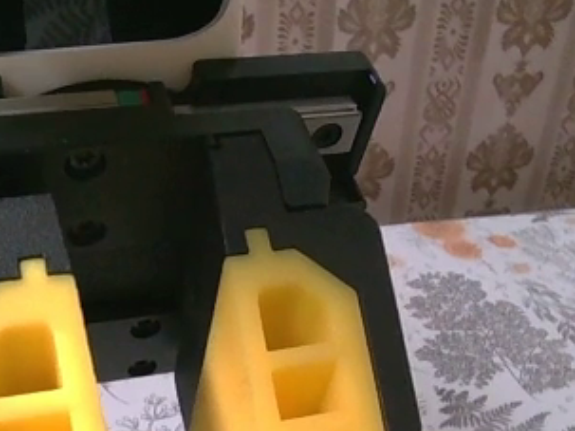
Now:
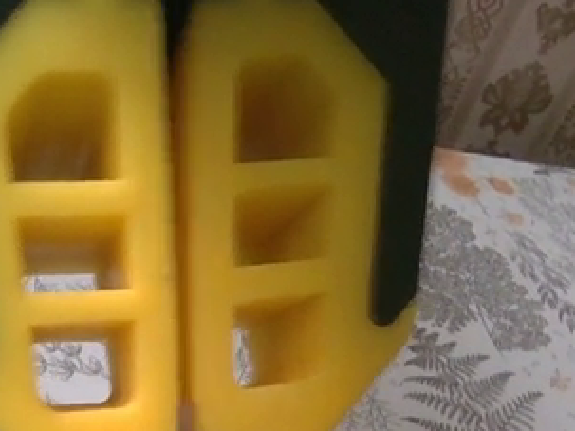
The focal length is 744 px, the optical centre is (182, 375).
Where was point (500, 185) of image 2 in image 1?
[500, 240]
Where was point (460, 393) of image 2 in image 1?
out of view
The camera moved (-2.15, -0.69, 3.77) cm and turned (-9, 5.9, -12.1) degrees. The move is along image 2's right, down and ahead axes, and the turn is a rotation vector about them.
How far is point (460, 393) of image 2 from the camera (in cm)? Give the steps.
Same point in image 1: out of view, so can't triangulate
Estimated depth ~ 43.1 cm
